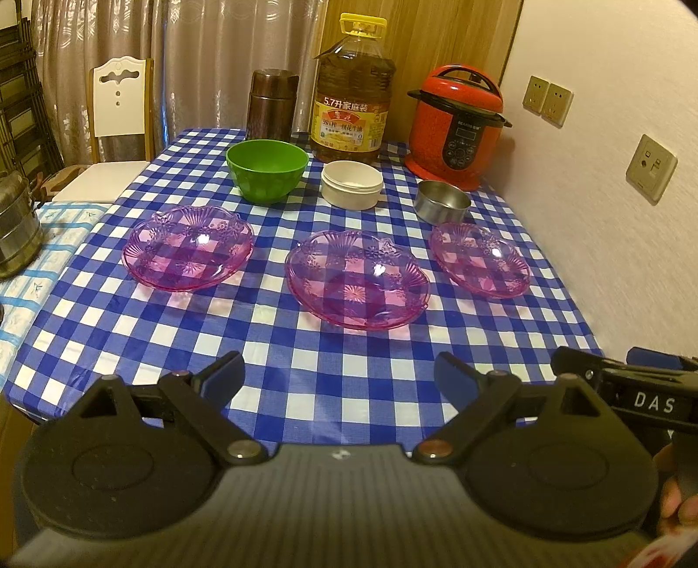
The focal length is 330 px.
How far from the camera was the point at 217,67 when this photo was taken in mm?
1363

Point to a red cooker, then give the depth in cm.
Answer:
(456, 127), 62.2 cm

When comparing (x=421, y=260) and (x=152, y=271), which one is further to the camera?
(x=421, y=260)

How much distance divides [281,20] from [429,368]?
1.652 m

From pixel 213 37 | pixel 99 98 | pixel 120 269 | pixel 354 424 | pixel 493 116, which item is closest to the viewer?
pixel 354 424

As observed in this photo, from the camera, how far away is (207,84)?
1.422 meters

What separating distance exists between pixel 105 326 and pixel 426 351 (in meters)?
0.397

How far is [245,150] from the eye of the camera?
57.9cm

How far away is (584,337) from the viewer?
0.432 meters

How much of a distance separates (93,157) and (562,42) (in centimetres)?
199.0

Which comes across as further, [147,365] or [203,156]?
[203,156]

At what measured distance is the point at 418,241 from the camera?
0.554 m

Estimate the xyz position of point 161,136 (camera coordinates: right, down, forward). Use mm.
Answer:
(-1030, -805, 1546)

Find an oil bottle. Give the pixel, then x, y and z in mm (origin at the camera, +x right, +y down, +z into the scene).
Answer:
(351, 88), at (24, -392, 599)

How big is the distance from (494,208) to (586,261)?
11.02 inches

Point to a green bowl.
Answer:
[266,168]

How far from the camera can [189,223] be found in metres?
0.485

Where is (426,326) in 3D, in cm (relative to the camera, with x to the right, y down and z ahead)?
(11.2, 6.5, 40.9)

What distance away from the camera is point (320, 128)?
0.683 meters

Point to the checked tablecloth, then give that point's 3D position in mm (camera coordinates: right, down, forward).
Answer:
(306,350), at (-38, 83, 357)

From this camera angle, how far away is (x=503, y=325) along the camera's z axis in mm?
430
